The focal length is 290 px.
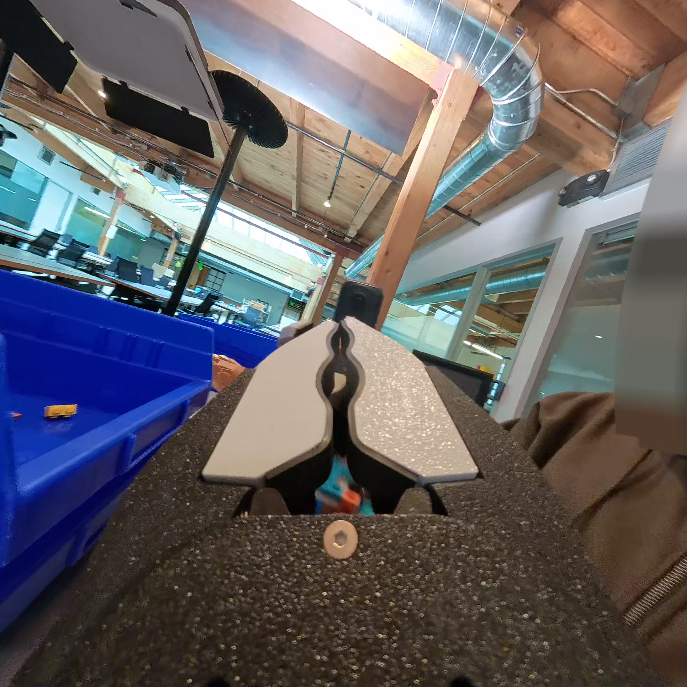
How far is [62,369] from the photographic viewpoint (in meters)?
0.26

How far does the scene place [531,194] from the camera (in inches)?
110.15

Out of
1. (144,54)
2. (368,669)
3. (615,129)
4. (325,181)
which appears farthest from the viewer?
(325,181)

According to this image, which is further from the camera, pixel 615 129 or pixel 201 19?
pixel 615 129

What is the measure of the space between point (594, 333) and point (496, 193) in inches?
87.82

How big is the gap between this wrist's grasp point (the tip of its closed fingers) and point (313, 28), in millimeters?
2627

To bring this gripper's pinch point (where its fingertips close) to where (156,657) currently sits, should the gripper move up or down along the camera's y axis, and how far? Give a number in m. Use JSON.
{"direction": "down", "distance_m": 0.051}

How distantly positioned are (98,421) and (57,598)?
0.13 m

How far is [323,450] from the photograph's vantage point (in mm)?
70

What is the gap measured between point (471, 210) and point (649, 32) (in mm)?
2121

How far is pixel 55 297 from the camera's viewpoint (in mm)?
265

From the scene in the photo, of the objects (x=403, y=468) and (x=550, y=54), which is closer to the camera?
(x=403, y=468)

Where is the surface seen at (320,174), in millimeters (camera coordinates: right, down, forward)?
(-382, -2756, 4698)

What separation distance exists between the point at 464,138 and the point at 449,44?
1.47 meters

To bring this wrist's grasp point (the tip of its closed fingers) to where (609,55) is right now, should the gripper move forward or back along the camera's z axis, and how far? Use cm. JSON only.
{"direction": "forward", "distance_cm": 174.1}

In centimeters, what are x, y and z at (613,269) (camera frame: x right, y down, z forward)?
(179.6, -49.3, 191.5)

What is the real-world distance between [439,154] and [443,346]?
87.87 inches

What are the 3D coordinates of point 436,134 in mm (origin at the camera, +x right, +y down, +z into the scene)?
(577, -1298, 1792)

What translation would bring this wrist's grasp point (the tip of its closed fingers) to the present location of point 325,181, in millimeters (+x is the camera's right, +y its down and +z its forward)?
(-295, -2699, 4667)

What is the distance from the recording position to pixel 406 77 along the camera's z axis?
190.9cm

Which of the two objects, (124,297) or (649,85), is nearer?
(649,85)

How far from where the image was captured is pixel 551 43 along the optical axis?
1.88m

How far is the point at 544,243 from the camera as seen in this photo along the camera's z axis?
238.9 centimetres

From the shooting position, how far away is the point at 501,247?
294.8 cm

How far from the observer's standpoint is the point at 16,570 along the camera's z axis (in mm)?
117

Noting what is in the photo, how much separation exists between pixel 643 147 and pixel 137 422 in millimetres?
2915

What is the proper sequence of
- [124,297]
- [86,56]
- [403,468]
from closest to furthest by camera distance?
[403,468]
[86,56]
[124,297]
